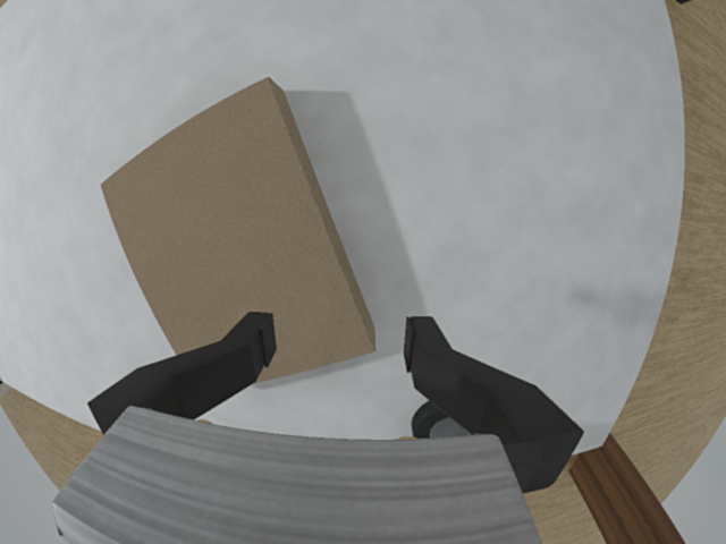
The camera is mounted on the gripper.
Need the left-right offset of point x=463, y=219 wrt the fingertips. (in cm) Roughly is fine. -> 10 centimeters to the right.
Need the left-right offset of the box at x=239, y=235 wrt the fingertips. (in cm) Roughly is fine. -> 9 centimeters to the left.
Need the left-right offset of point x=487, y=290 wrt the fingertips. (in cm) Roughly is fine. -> 14 centimeters to the right.
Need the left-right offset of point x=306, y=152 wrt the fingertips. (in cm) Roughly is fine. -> 4 centimeters to the left.
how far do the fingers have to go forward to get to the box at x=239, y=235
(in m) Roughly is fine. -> 0.13 meters.
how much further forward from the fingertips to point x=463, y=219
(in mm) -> 181 millimeters.
